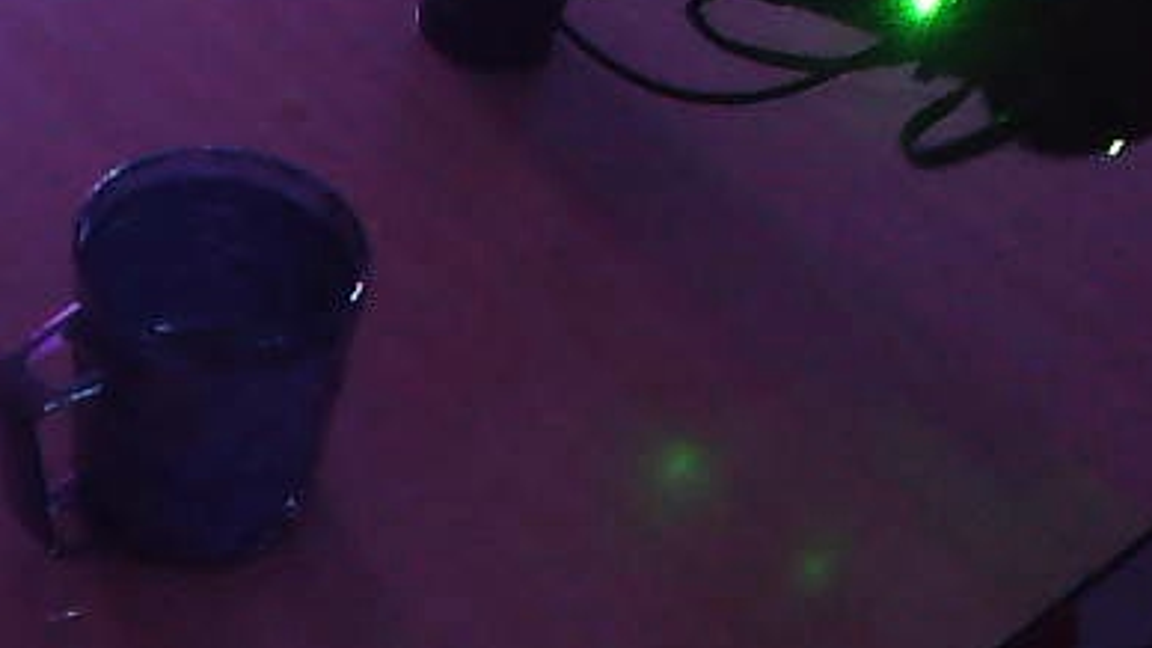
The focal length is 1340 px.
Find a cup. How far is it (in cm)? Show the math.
Position in the image: (221, 266)
Edges: (113, 549), (232, 150)
Apparent size = sqrt((232 - 113)^2 + (549 - 150)^2) = 416 px
Real size ≈ 12.2 cm
Depth = focal length * real size / apparent size = 1340 * 12.2 / 416 = 39.3 cm
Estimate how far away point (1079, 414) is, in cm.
51.9
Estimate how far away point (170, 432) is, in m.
0.353
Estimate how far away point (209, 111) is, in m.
0.554
